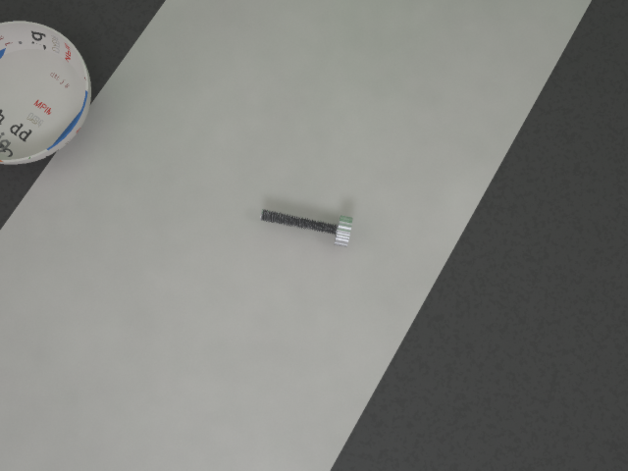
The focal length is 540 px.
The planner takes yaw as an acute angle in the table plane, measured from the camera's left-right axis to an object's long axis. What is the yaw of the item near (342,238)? Roughly 12°
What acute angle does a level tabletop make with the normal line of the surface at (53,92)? Roughly 90°
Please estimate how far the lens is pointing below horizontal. Roughly 80°
